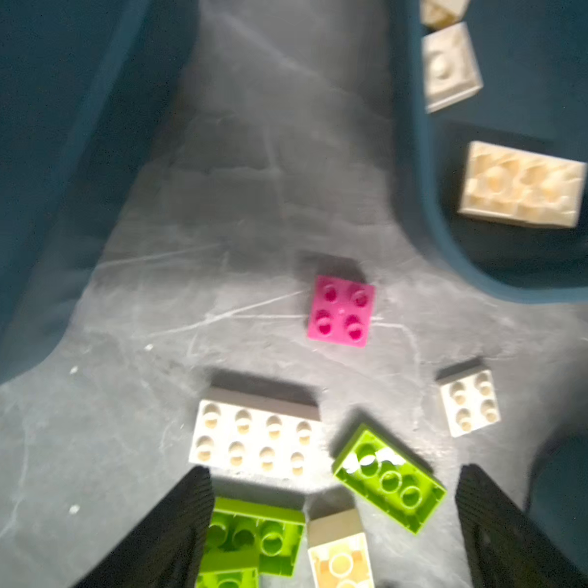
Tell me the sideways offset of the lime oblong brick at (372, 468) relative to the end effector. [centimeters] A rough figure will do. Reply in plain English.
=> 2 centimeters to the right to line up with the lime oblong brick at (372, 468).
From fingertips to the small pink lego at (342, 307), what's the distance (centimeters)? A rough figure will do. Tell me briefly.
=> Around 9 centimeters, I'd say.
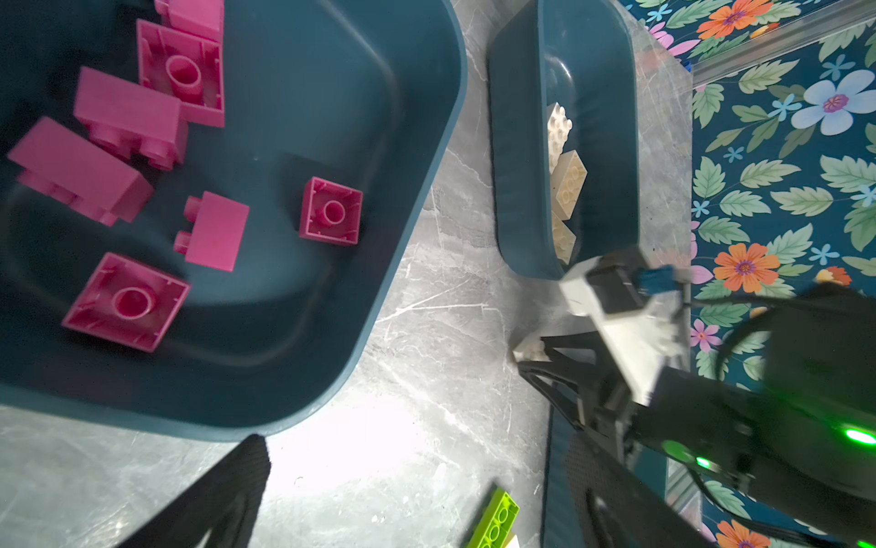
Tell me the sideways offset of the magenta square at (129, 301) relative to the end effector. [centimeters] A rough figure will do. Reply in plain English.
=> 13 centimeters to the left to line up with the magenta square at (129, 301).
